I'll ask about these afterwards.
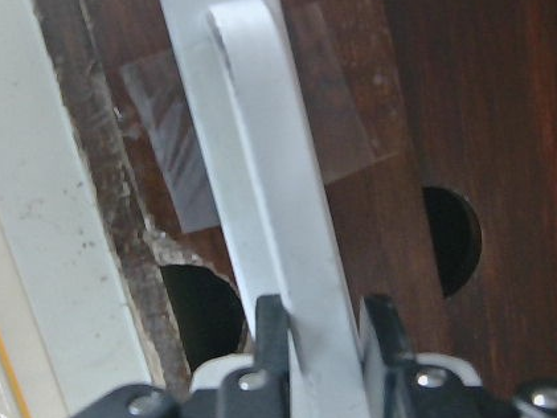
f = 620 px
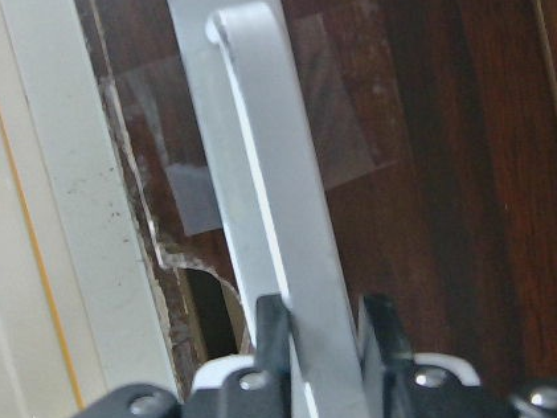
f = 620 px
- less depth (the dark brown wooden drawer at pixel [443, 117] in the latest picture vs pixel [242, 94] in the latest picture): pixel [242, 94] in the latest picture
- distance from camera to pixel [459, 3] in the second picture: 260 mm
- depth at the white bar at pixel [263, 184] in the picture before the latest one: 142 mm
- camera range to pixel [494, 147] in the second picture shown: 269 mm
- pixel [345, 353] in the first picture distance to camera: 151 mm
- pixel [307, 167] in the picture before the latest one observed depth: 143 mm
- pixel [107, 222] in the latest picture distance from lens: 252 mm
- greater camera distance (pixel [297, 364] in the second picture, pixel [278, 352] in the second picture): pixel [297, 364] in the second picture
